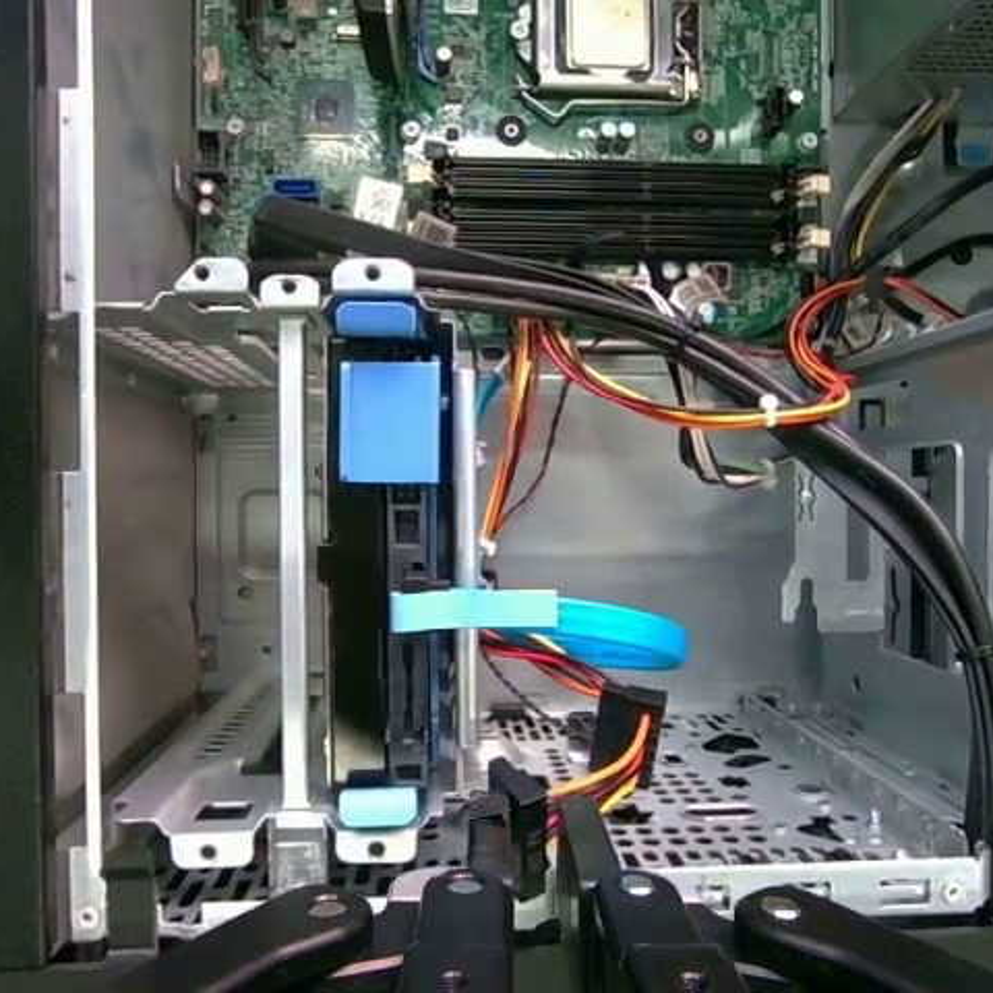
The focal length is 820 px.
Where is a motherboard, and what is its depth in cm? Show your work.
Position in the image: (625, 135)
Edge pixels: (195, 169), (793, 169)
Apparent span = 793 - 195 = 598 px
Physical span ~ 22.8 cm
Distance = focal length * physical span / apparent span = 820 * 22.8 / 598 = 31.3 cm
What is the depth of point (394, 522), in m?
0.181
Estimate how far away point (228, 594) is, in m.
0.325
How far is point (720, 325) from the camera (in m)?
0.323
